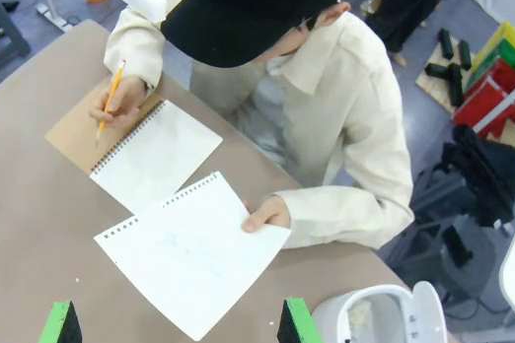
Suppose the image is mirrored across its horizontal midline. Is the spiral notebook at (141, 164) then right or left of centre?
left
Which vertical edge of the picture, left or right, is nearest to the spiral notebook?
left
